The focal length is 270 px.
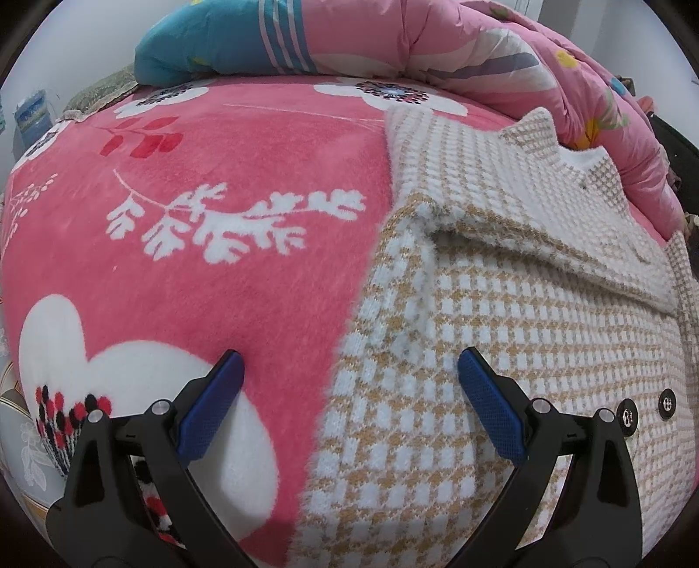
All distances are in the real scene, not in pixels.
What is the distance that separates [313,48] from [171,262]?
1.511 feet

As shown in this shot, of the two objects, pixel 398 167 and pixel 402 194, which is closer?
pixel 402 194

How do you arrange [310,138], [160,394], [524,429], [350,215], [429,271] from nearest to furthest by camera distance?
[524,429], [160,394], [429,271], [350,215], [310,138]

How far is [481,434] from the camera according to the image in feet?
0.284

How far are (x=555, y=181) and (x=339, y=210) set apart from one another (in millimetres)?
236

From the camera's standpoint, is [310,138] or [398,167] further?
[310,138]

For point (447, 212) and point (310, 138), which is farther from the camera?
point (310, 138)

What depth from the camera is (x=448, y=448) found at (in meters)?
0.082

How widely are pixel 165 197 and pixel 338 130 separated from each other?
0.544 feet

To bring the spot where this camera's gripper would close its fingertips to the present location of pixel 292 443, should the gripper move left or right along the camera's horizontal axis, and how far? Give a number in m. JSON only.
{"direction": "left", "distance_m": 0.021}

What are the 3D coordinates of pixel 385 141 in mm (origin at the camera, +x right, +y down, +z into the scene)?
(32, -126, 224)

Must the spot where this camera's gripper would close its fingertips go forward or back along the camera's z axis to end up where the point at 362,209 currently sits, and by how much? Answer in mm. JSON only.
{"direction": "forward", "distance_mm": 31}

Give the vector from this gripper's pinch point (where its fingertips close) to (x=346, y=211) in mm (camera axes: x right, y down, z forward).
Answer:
(-3, -75, 28)

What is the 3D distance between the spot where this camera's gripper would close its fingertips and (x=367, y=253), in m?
0.050

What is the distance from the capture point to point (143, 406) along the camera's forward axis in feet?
0.252

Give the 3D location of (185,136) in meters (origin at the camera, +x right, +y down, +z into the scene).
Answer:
(-0.170, -0.145, 0.208)

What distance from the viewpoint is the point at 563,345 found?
0.114 meters

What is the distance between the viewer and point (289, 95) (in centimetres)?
32.1

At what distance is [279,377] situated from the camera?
9.8 cm

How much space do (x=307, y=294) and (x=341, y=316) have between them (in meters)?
0.019

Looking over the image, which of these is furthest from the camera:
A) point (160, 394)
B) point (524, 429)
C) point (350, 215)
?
point (350, 215)

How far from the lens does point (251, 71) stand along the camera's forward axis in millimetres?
382

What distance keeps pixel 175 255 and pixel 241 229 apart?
0.041 m

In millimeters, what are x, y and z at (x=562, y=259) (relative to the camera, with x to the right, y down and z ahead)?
(138, -12, 136)

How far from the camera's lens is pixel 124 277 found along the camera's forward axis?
4.32 inches

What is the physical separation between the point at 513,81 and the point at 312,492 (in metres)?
0.635

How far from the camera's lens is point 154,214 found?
0.462 ft
